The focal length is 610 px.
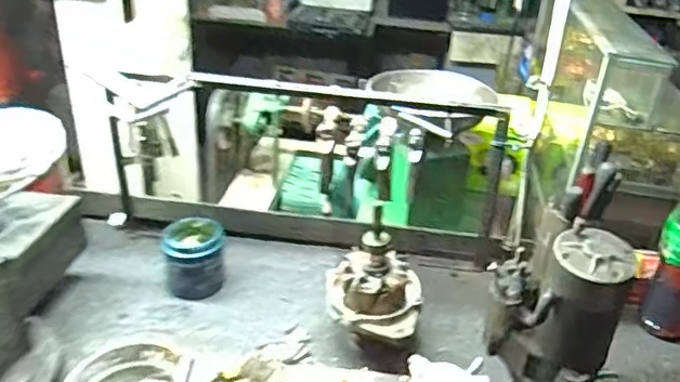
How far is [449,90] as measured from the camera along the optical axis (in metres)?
1.21

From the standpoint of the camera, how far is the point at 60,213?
0.98 meters

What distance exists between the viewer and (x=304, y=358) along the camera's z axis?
36.54 inches

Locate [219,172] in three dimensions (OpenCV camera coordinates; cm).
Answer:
(-26.8, -4.6, 143.5)

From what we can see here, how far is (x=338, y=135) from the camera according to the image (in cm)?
91.9

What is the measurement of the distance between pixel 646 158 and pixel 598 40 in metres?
0.29

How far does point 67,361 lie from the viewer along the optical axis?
0.89m

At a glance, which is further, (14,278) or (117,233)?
(117,233)

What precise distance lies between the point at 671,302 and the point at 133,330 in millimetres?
848

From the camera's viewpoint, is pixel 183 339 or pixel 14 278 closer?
pixel 14 278

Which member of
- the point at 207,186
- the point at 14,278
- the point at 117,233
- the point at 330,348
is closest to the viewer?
the point at 14,278

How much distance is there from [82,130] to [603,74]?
99.1 cm

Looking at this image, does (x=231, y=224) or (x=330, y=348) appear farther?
(x=231, y=224)

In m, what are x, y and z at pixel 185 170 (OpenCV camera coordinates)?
(-0.412, -0.061, 1.726)

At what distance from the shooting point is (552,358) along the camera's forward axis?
61.2 centimetres

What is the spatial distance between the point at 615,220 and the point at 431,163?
391 mm

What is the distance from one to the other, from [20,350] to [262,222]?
0.46 meters

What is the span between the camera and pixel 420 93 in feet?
4.03

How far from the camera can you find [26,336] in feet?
3.03

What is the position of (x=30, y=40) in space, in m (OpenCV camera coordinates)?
(-0.674, -0.338, 1.417)

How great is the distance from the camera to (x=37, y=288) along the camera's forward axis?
2.986ft

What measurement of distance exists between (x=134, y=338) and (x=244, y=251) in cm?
25.6

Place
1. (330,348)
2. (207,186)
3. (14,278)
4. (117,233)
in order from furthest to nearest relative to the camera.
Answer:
1. (207,186)
2. (117,233)
3. (330,348)
4. (14,278)
